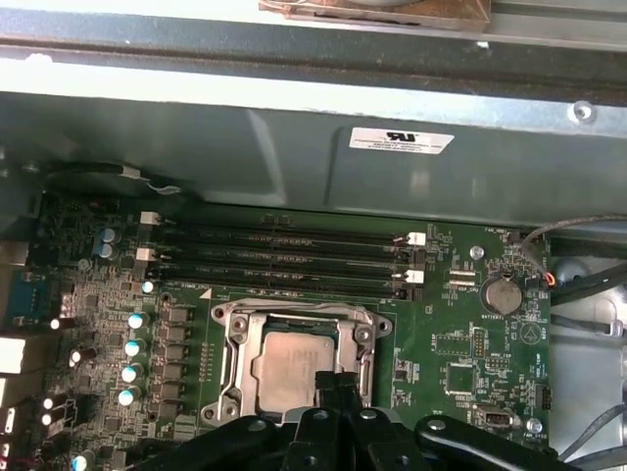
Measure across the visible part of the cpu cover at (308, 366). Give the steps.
Physical size: about 8.3 cm
Opposite edges: (223, 361), (372, 370)
Size in pixels = sqrt((372 - 223)^2 + (370 - 361)^2) = 149 px
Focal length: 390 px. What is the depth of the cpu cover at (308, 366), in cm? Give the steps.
Distance from the camera = focal length * physical size / size in pixels = 390 * 8.3 / 149 = 21.7 cm
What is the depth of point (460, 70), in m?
0.081
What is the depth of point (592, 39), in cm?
26.6
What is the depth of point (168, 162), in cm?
17.4
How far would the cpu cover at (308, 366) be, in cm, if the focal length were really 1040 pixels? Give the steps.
Distance from the camera = focal length * physical size / size in pixels = 1040 * 8.3 / 149 = 57.9 cm
